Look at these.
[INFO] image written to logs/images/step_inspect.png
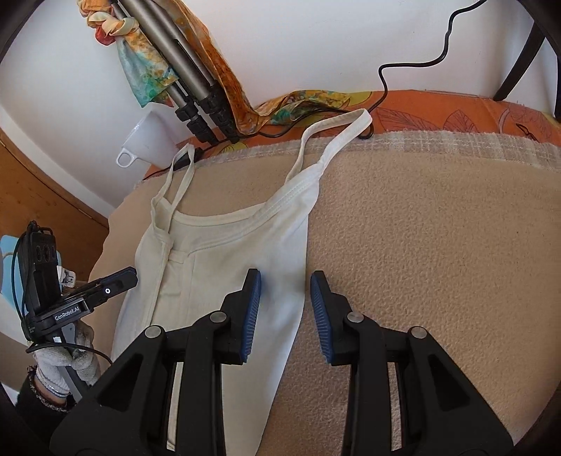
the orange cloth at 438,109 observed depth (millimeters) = 151
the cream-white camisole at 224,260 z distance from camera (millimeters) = 160
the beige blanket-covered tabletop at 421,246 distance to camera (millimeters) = 106
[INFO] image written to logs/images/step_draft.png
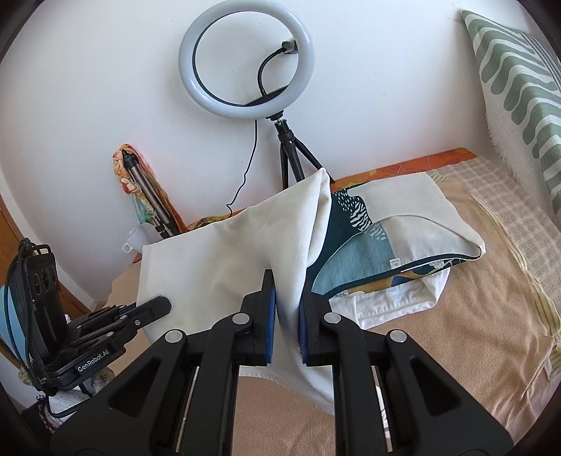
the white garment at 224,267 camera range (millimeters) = 155
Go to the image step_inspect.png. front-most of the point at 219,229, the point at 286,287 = point at 286,287
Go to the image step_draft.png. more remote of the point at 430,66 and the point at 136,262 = point at 136,262
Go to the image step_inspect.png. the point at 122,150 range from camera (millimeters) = 287
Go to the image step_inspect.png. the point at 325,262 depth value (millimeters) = 129
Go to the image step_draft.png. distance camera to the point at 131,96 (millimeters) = 393
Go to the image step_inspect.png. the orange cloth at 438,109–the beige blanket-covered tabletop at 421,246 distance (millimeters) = 153
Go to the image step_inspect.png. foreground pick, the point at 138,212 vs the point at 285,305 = point at 285,305
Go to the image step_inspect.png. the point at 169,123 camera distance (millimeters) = 340
